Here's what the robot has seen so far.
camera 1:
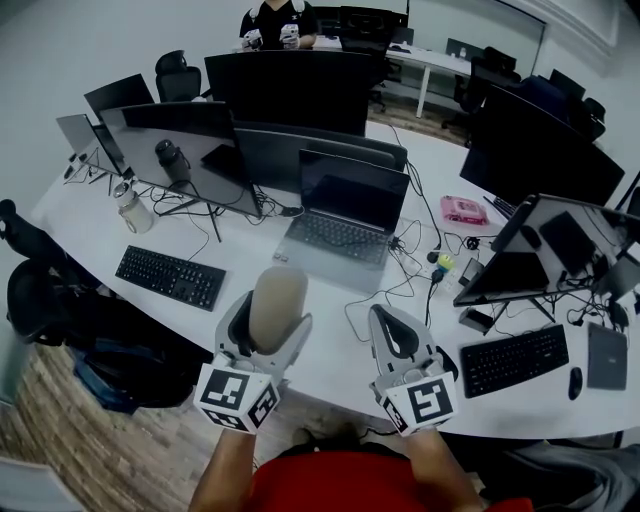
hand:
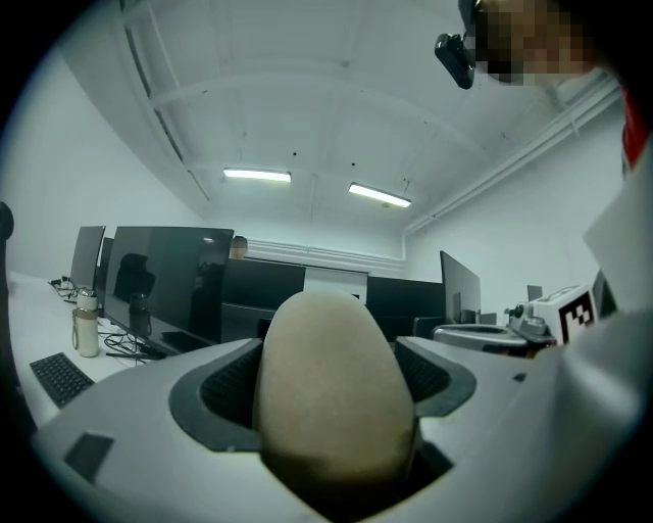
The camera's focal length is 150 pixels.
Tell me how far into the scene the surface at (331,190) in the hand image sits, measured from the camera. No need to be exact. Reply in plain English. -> The distance from the camera to the surface at (331,190) in the hand image is 3.0 m.
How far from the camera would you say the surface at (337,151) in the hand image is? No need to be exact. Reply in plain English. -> The picture puts the surface at (337,151) in the hand image at a depth of 2.2 m.
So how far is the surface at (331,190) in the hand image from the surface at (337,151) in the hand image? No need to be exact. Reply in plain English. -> Measured in 3D, the distance from the surface at (331,190) in the hand image to the surface at (337,151) in the hand image is 0.9 m.
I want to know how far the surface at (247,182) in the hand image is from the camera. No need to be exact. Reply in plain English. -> From the lens, the surface at (247,182) in the hand image is about 2.9 m away.
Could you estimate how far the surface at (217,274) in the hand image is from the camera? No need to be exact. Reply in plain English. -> The distance from the camera to the surface at (217,274) in the hand image is 0.3 m.
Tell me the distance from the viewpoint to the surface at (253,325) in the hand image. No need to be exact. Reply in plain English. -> From the lens, the surface at (253,325) in the hand image is about 0.5 m away.
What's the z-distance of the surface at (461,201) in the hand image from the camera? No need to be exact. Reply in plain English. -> The scene depth at the surface at (461,201) in the hand image is 2.0 m.
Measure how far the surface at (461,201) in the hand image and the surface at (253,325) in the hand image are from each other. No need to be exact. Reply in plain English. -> Straight-line distance, the surface at (461,201) in the hand image to the surface at (253,325) in the hand image: 3.2 m.
